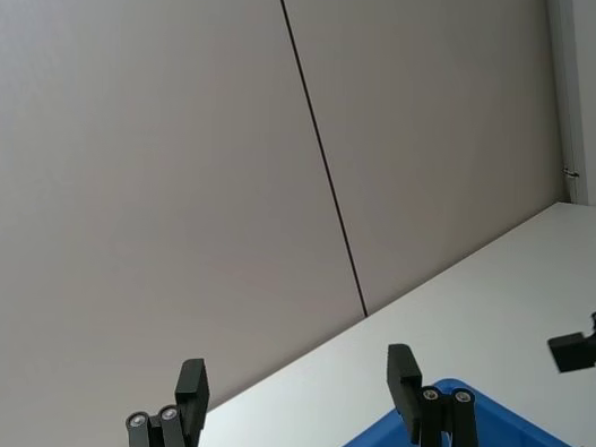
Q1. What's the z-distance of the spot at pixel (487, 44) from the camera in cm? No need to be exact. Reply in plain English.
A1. The spot at pixel (487, 44) is at a depth of 64 cm.

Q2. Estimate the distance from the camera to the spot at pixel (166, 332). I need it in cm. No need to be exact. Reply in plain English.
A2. Relative to the camera, the spot at pixel (166, 332) sits at a depth of 48 cm.

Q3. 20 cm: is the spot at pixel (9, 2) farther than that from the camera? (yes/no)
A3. yes

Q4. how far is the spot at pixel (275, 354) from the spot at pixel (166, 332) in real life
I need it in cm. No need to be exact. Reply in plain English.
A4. The 3D distance between the spot at pixel (166, 332) and the spot at pixel (275, 354) comes to 14 cm.

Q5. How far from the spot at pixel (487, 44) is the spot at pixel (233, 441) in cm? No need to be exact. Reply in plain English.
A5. The distance of the spot at pixel (233, 441) from the spot at pixel (487, 44) is about 61 cm.

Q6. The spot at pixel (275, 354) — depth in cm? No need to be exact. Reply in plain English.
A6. Seen from the camera, the spot at pixel (275, 354) lies at a depth of 56 cm.

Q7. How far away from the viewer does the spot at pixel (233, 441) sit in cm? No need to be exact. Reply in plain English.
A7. From where the picture was taken, the spot at pixel (233, 441) is about 46 cm away.

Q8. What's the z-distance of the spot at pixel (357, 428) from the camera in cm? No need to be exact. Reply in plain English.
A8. Along the camera's viewing axis, the spot at pixel (357, 428) is 44 cm out.

